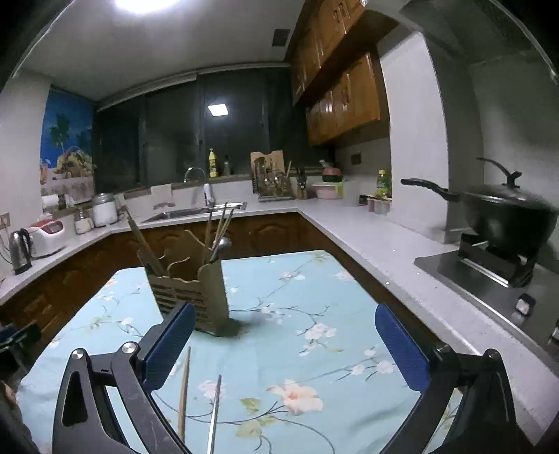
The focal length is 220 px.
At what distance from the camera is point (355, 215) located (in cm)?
103.2

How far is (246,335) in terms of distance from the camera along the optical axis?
363mm

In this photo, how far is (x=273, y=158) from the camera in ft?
5.554

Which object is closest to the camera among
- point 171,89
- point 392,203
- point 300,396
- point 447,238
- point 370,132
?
point 300,396

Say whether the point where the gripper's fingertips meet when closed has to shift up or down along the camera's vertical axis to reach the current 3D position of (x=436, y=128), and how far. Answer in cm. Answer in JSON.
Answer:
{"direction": "up", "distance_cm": 40.6}

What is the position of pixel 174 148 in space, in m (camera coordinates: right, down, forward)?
(-1.094, -0.917, 1.818)

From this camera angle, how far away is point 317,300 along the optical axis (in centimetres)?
45.7

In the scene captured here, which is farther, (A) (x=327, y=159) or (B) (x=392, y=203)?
(A) (x=327, y=159)

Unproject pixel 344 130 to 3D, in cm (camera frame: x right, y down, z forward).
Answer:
(35.7, -64.5, 112.5)

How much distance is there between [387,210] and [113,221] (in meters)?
2.150

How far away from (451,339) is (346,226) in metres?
0.655

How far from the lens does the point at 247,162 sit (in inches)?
75.66

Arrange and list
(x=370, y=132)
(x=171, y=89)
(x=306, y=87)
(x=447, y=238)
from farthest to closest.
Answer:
1. (x=171, y=89)
2. (x=306, y=87)
3. (x=370, y=132)
4. (x=447, y=238)

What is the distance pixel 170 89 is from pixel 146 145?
2.161ft

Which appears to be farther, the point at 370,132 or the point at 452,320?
the point at 370,132

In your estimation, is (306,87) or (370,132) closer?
(370,132)

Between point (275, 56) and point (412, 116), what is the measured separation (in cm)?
175.8

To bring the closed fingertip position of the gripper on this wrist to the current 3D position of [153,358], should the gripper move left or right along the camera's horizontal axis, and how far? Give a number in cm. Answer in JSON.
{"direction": "left", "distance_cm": 5.0}

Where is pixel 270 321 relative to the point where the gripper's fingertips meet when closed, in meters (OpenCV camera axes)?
(-0.028, 0.124, 0.272)

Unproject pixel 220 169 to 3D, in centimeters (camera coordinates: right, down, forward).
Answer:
(-58.3, -64.5, 185.9)

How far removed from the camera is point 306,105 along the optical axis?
1720 mm

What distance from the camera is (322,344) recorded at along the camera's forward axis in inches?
12.89

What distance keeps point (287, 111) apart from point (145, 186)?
1.629 meters

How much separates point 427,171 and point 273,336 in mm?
715

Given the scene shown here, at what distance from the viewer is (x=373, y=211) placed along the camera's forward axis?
3.587ft

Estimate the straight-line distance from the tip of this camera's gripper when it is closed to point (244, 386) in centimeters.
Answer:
21.9

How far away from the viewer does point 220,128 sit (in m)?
1.837
